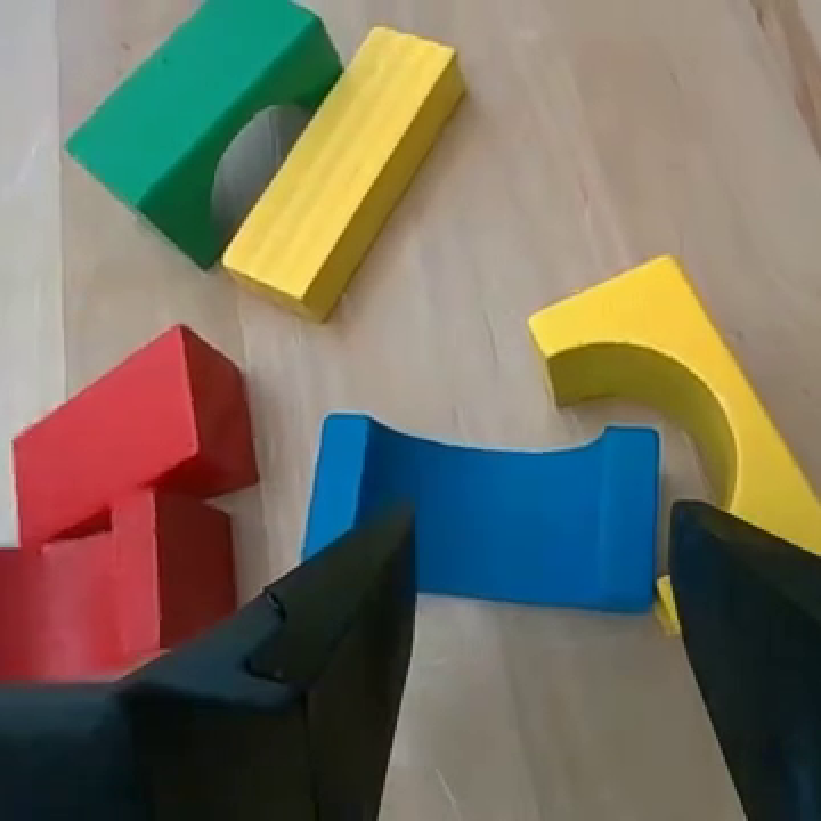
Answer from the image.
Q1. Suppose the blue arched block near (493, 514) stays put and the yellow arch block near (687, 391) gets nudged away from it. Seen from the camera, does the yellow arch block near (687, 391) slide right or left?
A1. right

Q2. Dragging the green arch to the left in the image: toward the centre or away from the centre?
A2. away from the centre

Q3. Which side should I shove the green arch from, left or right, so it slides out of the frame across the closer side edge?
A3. right

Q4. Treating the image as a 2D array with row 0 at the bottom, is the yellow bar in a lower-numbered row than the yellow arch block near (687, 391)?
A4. no

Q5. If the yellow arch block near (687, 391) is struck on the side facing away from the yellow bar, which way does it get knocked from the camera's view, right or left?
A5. left

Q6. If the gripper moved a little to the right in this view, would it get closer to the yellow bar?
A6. no

